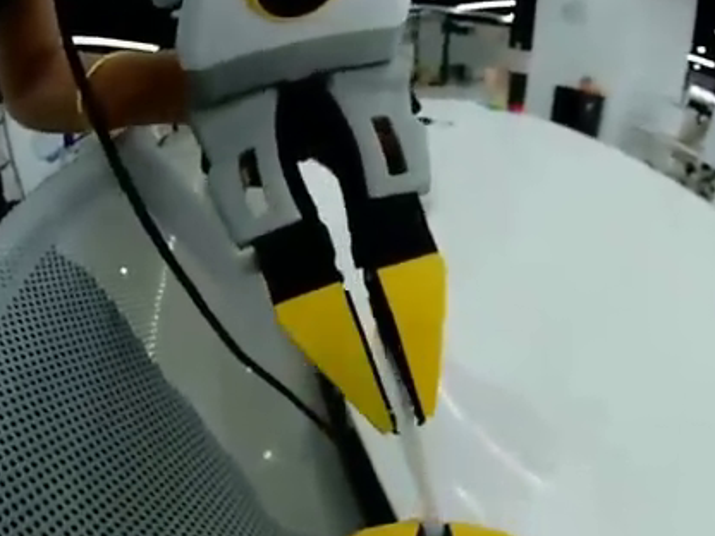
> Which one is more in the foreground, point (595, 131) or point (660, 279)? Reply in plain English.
Point (660, 279) is closer.
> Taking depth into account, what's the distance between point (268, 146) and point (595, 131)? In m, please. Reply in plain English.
Approximately 2.814 m.
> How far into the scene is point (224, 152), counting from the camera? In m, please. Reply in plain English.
Roughly 0.111 m from the viewpoint.
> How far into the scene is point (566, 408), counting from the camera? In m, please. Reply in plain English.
0.265 m.
